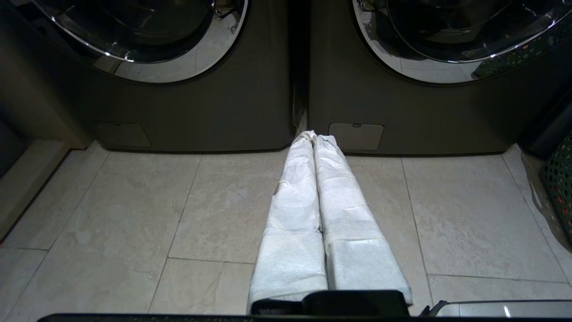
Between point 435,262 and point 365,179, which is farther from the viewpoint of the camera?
point 365,179

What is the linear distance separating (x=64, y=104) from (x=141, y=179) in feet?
1.078

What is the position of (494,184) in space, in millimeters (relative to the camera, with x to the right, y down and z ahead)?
(652, 67, 886)

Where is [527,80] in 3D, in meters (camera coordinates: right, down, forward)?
(0.611, -0.208, 0.719)

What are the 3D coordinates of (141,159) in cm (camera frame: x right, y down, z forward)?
(-51.5, -1.3, 104.9)

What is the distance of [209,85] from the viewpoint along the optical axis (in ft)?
2.614

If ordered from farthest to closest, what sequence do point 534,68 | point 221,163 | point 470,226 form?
point 221,163, point 470,226, point 534,68

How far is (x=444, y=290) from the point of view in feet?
2.294

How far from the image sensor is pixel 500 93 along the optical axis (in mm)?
753

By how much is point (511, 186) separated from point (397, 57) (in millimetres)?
574

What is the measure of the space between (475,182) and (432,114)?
27.6 centimetres

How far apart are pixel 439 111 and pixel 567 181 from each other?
0.386 metres

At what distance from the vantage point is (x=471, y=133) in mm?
876

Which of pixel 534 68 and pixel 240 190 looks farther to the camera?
pixel 240 190

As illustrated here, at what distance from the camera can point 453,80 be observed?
2.332 feet

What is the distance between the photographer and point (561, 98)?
0.802m

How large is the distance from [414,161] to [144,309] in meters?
0.901

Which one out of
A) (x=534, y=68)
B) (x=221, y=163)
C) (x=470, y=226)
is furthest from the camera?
(x=221, y=163)

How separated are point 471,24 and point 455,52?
6.2cm

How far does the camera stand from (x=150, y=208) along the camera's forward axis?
0.919m

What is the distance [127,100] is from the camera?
852 mm

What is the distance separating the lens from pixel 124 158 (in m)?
1.058

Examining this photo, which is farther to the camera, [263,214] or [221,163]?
[221,163]
